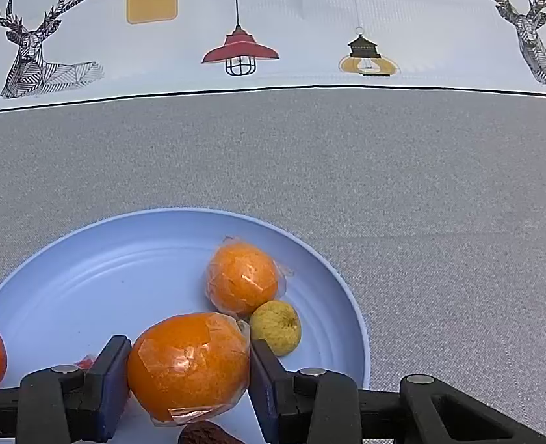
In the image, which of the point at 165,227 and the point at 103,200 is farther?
the point at 103,200

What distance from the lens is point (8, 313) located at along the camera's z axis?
0.780 feet

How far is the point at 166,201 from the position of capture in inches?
13.50

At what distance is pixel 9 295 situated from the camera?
24.1 cm

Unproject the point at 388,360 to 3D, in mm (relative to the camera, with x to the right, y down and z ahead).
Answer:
(61, 70, 240)

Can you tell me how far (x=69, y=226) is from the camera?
0.320 metres

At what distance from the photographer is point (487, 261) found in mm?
293

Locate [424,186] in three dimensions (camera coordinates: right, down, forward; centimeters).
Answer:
(11.4, -2.7, 35.4)

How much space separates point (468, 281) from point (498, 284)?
0.021 meters

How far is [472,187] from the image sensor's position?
13.95 inches

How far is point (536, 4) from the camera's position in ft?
1.733

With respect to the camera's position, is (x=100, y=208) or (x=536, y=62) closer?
(x=100, y=208)

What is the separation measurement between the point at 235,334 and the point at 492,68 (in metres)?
0.508

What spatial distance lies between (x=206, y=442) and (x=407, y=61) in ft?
1.500

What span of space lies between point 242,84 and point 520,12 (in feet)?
1.253

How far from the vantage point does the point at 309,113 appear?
0.432 metres

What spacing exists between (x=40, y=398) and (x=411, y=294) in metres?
0.233

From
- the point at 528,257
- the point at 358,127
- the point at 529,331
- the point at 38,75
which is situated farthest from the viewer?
the point at 38,75

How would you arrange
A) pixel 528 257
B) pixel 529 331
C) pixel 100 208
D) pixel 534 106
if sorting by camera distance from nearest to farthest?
pixel 529 331
pixel 528 257
pixel 100 208
pixel 534 106

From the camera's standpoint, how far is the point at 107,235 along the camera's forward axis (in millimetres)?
282

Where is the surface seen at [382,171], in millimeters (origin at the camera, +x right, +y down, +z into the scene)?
(85, -38, 368)

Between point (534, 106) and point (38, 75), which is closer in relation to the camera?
point (534, 106)

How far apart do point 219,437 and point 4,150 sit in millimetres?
347
